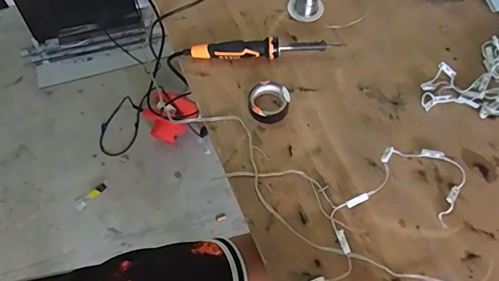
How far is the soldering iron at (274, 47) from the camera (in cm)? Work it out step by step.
Opposite edges: (202, 59), (345, 44)
True size across the line of sight ~ 20.1 cm
Apparent size = sqrt((345 - 202)**2 + (59 - 44)**2) = 144 px
Focal length ~ 430 px
Depth = focal length * true size / apparent size = 430 * 20.1 / 144 = 60.0 cm
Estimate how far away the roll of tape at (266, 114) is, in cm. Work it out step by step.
Opposite edges: (269, 80), (269, 124)
True size across the line of sight ~ 5.7 cm
Apparent size = 124 - 80 = 44 px
Depth = focal length * true size / apparent size = 430 * 5.7 / 44 = 55.7 cm
